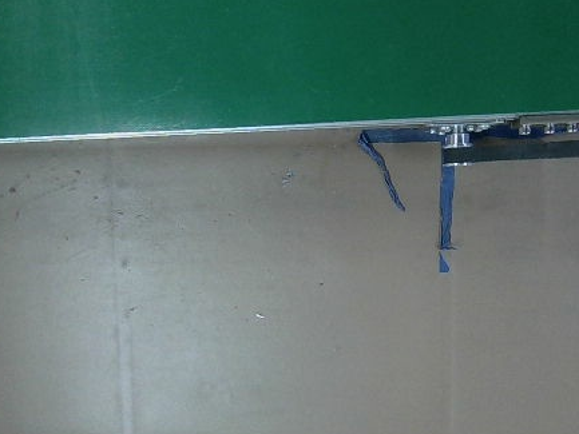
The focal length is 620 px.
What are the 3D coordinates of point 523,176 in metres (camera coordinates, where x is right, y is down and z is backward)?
(0.170, -0.029, -0.446)

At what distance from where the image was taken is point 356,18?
1.271ft

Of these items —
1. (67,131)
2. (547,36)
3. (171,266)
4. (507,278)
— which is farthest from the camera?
(171,266)

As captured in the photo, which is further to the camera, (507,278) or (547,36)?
(507,278)

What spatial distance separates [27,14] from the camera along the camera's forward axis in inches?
16.30

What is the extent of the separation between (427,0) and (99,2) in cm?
20.5

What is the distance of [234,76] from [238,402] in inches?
9.64

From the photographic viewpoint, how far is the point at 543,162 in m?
0.444

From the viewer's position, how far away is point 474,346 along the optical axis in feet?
1.491

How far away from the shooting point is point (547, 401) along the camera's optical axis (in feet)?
1.474

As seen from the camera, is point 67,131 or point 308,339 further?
point 308,339

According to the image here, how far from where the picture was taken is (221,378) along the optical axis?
0.478m

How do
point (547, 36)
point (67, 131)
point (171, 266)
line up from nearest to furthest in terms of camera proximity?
point (547, 36)
point (67, 131)
point (171, 266)

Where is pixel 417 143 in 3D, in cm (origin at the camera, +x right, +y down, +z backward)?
(9.4, -5.4, -45.4)

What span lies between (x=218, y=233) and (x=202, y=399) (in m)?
0.131

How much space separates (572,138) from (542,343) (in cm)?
15.9

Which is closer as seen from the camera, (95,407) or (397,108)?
(397,108)

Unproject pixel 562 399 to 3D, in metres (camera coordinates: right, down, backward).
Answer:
(0.204, 0.137, -0.448)

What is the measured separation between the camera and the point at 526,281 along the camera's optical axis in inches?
17.64

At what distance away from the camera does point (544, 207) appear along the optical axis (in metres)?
0.445

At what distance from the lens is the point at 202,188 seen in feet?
1.557

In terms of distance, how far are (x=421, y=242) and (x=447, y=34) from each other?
0.151 metres

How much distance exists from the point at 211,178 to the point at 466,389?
24.9 cm
